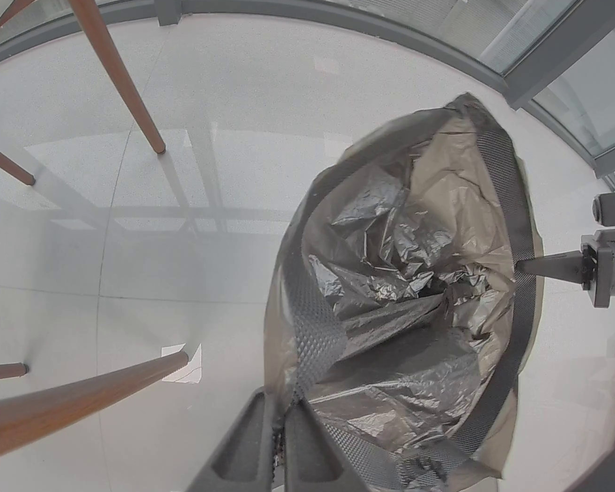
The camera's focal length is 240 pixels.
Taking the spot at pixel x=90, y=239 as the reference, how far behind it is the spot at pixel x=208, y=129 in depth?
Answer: approx. 4.5 inches
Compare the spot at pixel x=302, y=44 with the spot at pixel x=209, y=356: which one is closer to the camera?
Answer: the spot at pixel x=209, y=356
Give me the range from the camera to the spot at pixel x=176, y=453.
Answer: approx. 11.8 inches
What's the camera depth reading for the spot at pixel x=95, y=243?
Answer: approx. 14.4 inches
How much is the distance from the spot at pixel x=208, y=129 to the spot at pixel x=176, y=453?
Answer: approx. 26.0 inches
